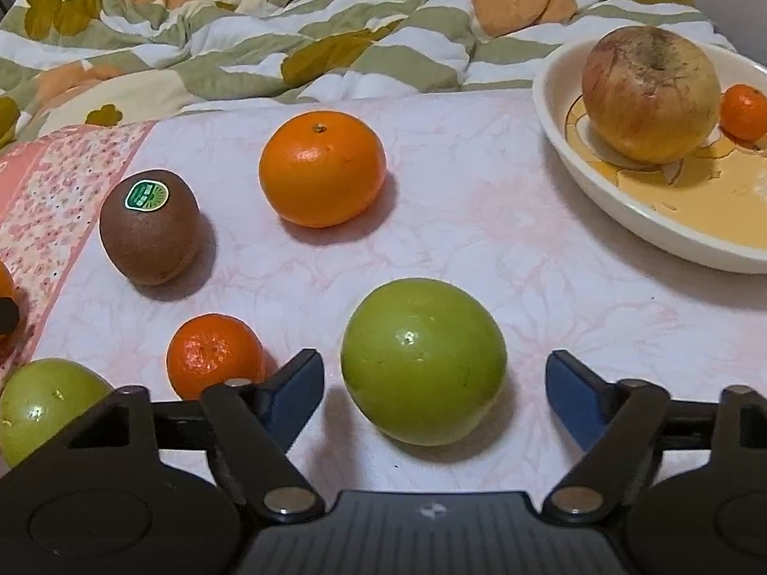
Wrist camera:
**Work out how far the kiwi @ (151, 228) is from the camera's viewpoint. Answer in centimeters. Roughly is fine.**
about 19 centimeters

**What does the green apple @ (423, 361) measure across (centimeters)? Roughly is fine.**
about 5 centimeters

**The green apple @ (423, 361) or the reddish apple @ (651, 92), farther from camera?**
the reddish apple

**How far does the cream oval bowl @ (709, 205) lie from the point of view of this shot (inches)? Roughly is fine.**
about 9 inches

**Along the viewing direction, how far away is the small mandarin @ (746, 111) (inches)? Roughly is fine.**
about 9 inches

